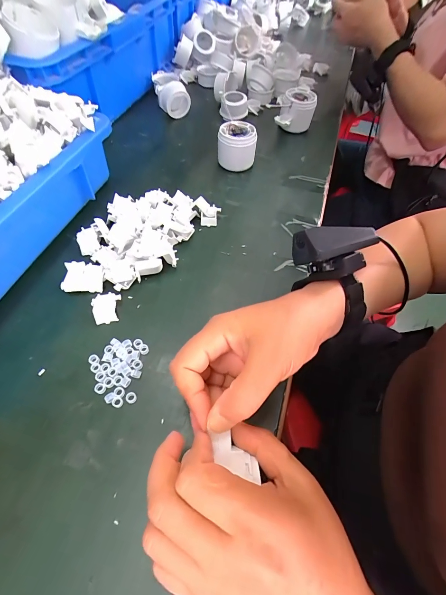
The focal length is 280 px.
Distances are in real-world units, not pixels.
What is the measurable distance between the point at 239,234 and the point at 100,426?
26.6 centimetres

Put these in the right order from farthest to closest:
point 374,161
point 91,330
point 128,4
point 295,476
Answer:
1. point 374,161
2. point 128,4
3. point 91,330
4. point 295,476

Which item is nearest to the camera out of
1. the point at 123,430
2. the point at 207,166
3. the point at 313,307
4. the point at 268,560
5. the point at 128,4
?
the point at 268,560

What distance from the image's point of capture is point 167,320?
1.002 feet

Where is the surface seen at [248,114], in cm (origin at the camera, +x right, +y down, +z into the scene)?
(5.0, -35.2, 53.6)

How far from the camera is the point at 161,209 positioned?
0.371 m

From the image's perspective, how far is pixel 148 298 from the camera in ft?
1.032

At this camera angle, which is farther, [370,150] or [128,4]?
[370,150]

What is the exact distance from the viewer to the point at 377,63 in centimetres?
49.1

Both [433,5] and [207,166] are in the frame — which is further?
[433,5]

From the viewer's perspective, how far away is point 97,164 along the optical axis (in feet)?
1.206

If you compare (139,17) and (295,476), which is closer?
(295,476)

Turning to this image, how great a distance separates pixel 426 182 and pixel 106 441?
0.775m

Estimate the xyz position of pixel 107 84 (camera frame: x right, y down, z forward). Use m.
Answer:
(-0.230, -0.425, 0.558)

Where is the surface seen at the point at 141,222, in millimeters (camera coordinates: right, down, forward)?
(-104, -95, 356)

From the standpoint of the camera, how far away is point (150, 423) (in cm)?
24.2

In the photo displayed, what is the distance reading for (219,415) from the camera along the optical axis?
0.182m

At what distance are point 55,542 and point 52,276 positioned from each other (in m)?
0.242

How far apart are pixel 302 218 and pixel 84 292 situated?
0.295 m

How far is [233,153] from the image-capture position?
0.419 m

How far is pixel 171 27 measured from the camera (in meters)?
0.566

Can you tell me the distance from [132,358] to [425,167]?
2.415 ft

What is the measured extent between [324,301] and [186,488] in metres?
0.159
